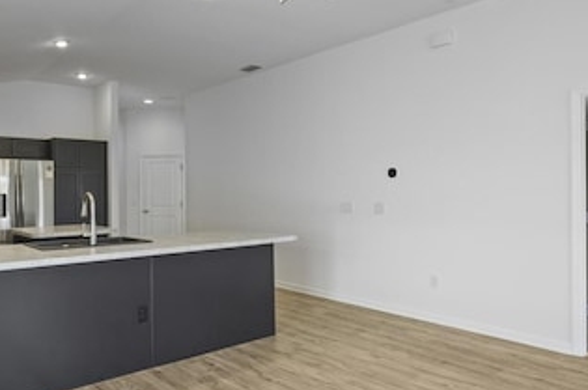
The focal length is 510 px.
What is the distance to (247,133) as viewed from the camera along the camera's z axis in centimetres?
706

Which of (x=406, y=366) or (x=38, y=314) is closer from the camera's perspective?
(x=38, y=314)

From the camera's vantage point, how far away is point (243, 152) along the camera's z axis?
7.14 m

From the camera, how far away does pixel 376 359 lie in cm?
393

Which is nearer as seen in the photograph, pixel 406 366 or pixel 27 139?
pixel 406 366

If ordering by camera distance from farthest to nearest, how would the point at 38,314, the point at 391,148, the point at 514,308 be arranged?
the point at 391,148 → the point at 514,308 → the point at 38,314

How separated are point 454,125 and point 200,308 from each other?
9.21 ft

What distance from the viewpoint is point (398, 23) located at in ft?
16.7

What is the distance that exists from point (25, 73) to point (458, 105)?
17.2 ft

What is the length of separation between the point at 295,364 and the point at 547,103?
2.85 meters

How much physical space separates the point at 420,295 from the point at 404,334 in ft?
2.10

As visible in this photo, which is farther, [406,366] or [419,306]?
[419,306]

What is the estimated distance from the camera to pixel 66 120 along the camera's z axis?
7434mm

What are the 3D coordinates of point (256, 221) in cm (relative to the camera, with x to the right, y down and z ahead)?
(-53, 36, 695)

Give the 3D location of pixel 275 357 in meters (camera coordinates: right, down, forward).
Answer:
(-0.16, 1.25, 3.92)

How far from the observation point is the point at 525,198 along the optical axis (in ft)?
14.4

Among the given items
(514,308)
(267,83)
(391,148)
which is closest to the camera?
(514,308)

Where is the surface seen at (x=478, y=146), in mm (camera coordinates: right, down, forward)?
(1602, -424, 4681)

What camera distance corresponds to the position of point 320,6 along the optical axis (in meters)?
4.52

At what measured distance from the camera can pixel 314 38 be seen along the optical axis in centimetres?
544

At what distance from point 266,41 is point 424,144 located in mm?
1954

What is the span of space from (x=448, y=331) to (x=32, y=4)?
4.39 m

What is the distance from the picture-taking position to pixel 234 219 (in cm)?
728
